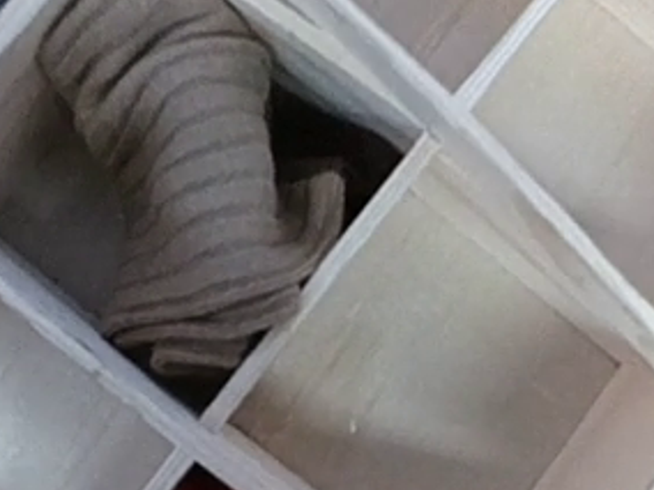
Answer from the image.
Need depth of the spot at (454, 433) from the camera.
18 centimeters
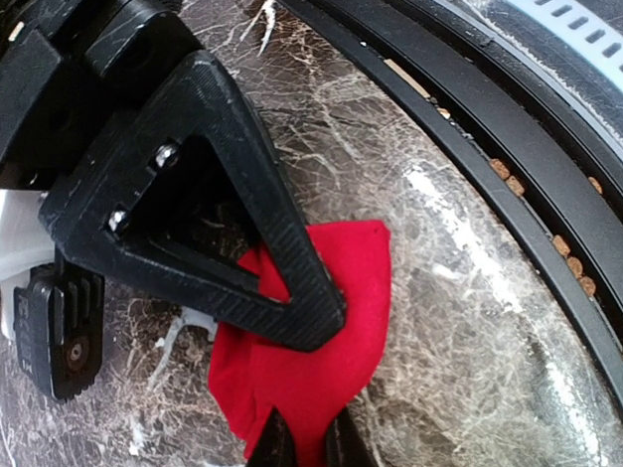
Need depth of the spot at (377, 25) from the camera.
14 centimeters
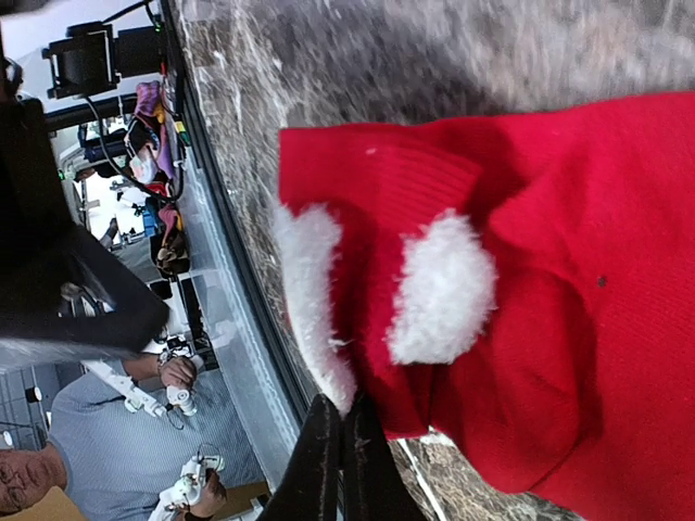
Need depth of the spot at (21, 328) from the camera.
7 centimeters
